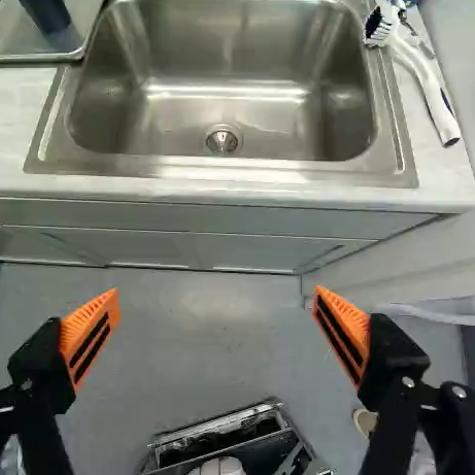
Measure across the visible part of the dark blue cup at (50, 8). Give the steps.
Actual size ≈ 6.8 cm
Edges: (33, 21), (63, 0)
Apparent size = sqrt((63 - 33)^2 + (21 - 0)^2) = 37 px
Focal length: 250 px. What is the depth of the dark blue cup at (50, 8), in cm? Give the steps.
Depth = focal length * actual size / apparent size = 250 * 6.8 / 37 = 45.9 cm
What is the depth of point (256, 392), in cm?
103.6
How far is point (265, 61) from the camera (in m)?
0.620
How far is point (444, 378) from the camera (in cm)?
104.5
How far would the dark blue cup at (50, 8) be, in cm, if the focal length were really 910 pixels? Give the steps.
Depth = focal length * actual size / apparent size = 910 * 6.8 / 37 = 167.2 cm
